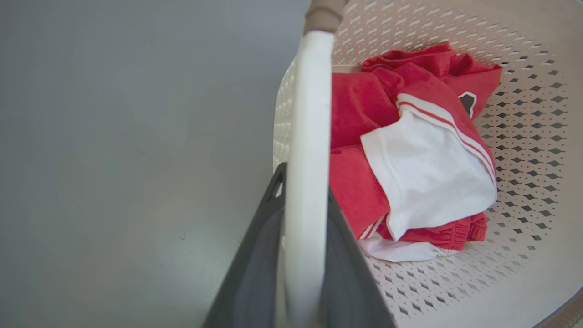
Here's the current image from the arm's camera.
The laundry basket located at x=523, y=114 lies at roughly 214 millimetres from the camera.
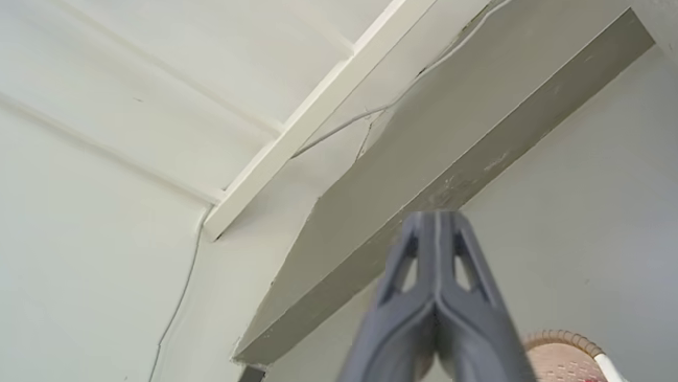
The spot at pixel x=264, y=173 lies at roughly 956 millimetres from the camera.
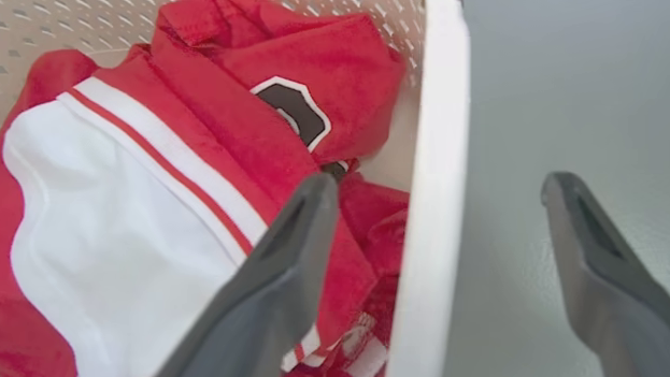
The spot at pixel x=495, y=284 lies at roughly 225 millimetres from the camera.
